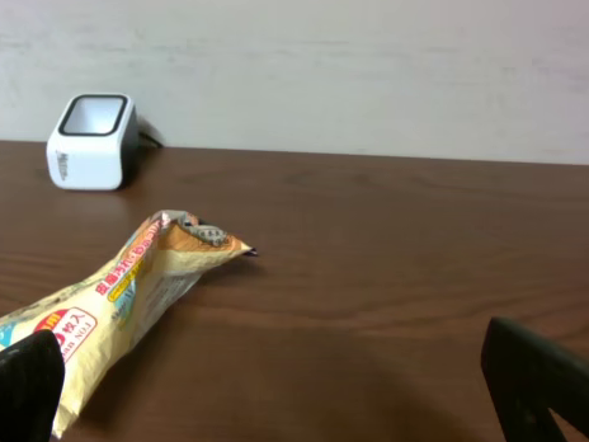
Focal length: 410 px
Compared with the right side of the image, does the left side show less or more of the yellow snack bag seen at [103, 311]?
Answer: more
Does hugging the left side of the frame give less or more clearance from the yellow snack bag seen at [103, 311] than hugging the right side?
Answer: less
Is the white barcode scanner seen at [94, 136] most distant from the right or left edge of the photo?
Answer: right
